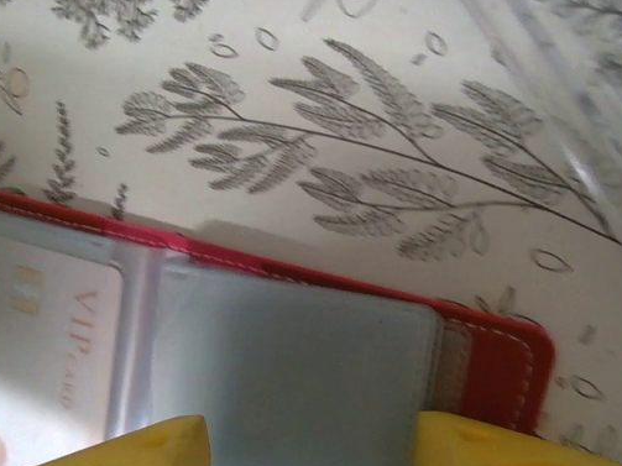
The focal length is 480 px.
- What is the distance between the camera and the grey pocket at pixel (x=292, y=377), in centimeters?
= 9.5
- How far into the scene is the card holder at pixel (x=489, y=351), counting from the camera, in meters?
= 0.089
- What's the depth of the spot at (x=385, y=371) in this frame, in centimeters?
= 9.0
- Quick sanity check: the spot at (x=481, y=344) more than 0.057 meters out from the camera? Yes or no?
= Yes
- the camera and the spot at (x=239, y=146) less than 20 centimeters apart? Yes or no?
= Yes
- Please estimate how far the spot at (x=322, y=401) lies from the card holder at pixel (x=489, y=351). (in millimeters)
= 33
